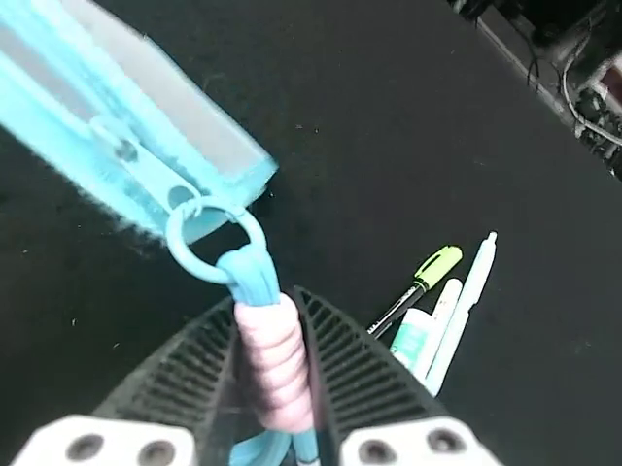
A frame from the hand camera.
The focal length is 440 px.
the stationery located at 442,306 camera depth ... 12 inches
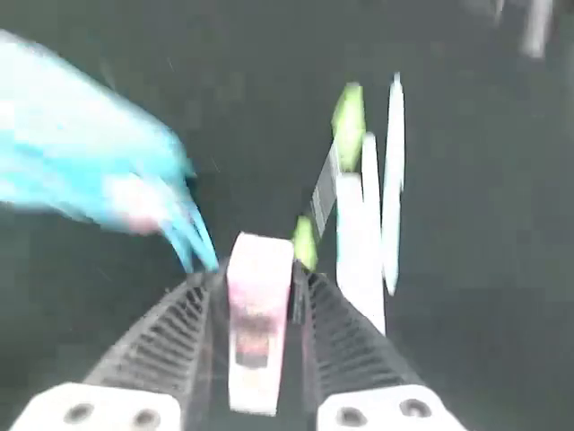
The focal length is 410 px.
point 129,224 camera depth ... 12 inches
